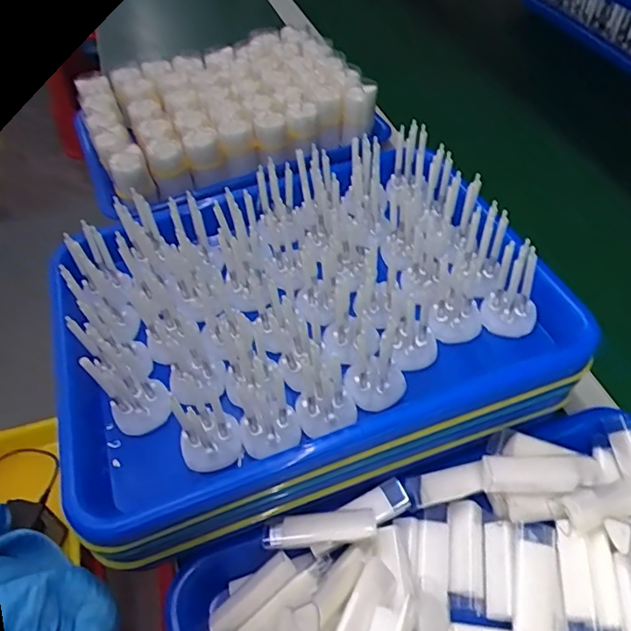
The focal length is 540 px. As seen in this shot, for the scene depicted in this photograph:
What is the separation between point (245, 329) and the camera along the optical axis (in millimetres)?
364

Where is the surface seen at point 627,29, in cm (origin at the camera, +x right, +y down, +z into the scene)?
(43.3, -39.7, 74.4)

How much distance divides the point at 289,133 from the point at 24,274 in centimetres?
117.7

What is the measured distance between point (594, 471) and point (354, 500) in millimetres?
154

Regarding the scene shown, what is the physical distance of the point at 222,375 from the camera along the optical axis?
1.124 ft

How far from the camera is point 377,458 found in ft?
1.059

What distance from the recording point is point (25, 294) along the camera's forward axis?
1.480 m

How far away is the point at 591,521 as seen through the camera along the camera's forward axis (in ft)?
1.061

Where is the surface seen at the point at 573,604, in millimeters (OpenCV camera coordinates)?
(147, 164, 305)

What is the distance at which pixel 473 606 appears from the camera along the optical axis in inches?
12.47

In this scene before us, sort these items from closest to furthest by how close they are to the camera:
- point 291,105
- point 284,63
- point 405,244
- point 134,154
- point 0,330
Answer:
point 405,244 → point 134,154 → point 291,105 → point 284,63 → point 0,330

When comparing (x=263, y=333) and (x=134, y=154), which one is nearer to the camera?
(x=263, y=333)

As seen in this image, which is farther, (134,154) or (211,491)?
(134,154)

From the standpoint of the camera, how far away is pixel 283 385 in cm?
34.3

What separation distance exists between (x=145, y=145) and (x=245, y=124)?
104mm

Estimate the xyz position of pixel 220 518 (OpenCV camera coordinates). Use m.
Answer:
(-0.054, 0.116, 0.305)

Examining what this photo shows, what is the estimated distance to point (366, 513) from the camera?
1.054ft

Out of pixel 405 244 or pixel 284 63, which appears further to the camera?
pixel 284 63

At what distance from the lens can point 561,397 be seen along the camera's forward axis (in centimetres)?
35.6

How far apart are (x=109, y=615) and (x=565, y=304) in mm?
332

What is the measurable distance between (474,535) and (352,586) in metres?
0.099

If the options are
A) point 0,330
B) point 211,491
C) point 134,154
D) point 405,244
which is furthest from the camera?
point 0,330

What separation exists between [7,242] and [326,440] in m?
1.388
